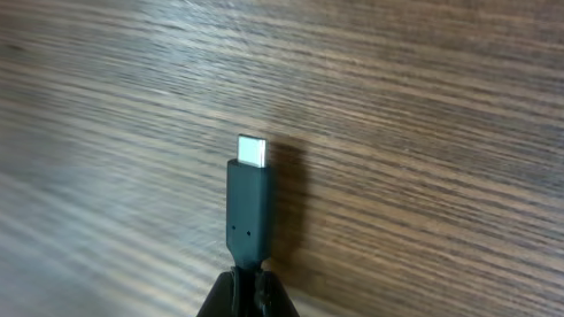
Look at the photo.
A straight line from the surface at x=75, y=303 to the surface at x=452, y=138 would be 5 in long.
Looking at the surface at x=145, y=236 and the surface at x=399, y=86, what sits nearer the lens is the surface at x=399, y=86.
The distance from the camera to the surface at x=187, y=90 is 4 in.
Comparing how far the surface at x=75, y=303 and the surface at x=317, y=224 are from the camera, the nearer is the surface at x=317, y=224.
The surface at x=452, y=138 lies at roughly 3 in from the camera.
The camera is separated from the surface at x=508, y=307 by 4 in.
